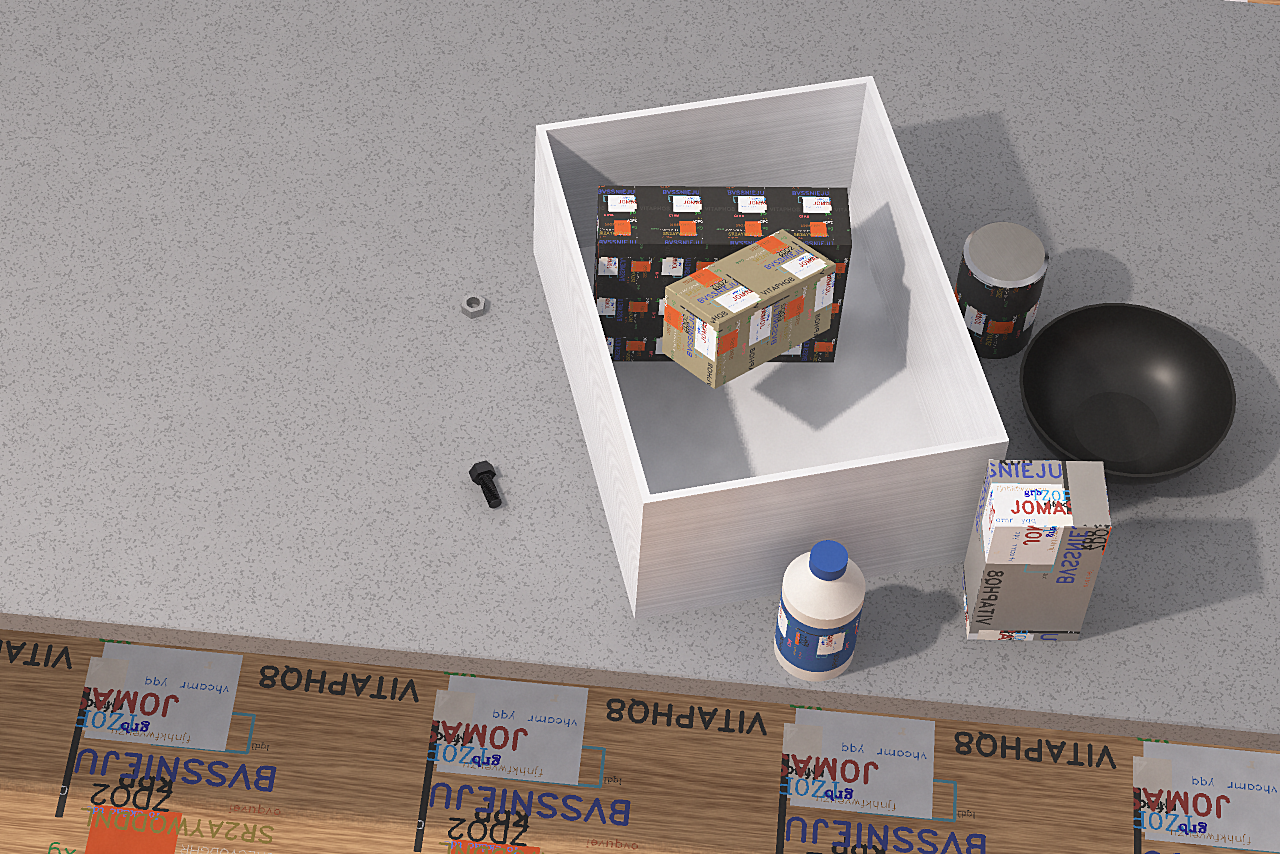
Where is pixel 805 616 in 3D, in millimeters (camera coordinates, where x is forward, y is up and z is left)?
(2377, -150, -131)

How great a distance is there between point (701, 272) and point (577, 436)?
21.2 centimetres

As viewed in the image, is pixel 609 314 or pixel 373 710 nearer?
pixel 609 314

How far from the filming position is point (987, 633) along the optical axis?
2472 millimetres

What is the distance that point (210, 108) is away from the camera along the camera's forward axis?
278.7cm

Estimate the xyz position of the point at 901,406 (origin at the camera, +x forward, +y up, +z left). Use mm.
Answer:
(2614, 18, -228)

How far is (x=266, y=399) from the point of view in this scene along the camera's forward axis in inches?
102.11

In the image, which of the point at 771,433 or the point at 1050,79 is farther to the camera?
the point at 1050,79

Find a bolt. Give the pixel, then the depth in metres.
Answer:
[486, 482], 2.535 metres

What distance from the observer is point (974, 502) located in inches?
96.59

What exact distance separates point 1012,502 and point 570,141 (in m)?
0.518

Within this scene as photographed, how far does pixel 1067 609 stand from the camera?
2443 mm

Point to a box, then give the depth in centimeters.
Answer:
(1035, 549), 237.1 centimeters

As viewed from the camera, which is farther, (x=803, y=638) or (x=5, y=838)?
(x=5, y=838)

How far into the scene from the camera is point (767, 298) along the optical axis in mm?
2435

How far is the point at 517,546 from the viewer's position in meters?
2.515

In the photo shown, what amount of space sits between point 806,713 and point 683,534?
86.7cm

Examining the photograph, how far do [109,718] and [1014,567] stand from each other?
1.181 metres

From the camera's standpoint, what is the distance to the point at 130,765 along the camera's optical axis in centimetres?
314.4
